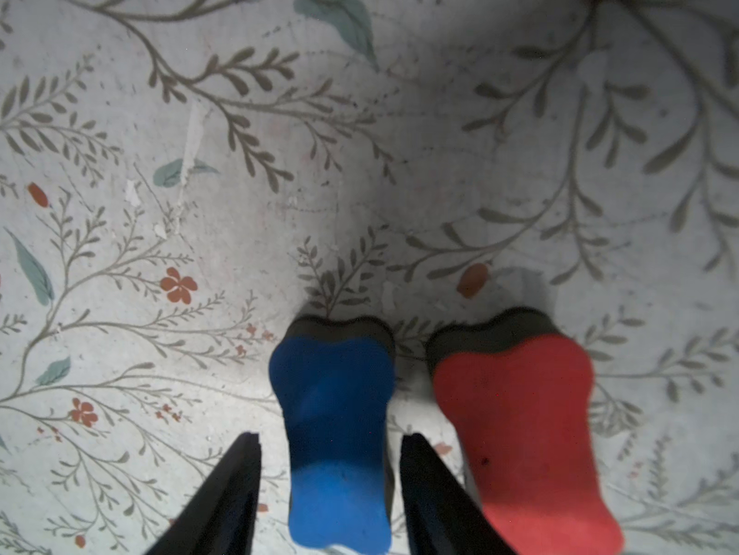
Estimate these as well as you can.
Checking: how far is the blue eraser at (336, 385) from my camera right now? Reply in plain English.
About 8.9 centimeters from the camera.
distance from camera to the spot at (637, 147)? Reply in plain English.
It's about 8.7 centimeters away.
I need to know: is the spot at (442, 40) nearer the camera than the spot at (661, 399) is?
Yes.
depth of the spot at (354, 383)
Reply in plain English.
Close to 8.9 centimeters.
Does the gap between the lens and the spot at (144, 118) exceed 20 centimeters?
No.
